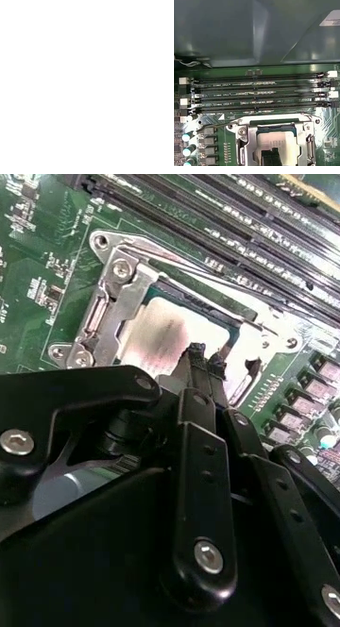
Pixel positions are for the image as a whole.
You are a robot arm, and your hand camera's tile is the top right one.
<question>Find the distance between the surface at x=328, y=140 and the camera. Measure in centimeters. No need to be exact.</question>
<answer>18cm</answer>
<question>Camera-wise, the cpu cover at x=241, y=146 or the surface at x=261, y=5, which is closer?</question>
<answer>The surface at x=261, y=5</answer>
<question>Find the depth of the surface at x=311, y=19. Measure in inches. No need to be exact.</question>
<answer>3in</answer>
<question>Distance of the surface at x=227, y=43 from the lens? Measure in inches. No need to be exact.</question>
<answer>5in</answer>
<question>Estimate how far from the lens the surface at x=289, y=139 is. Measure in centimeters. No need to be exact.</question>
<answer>17cm</answer>
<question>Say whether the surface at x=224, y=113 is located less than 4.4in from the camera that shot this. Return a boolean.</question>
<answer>False</answer>
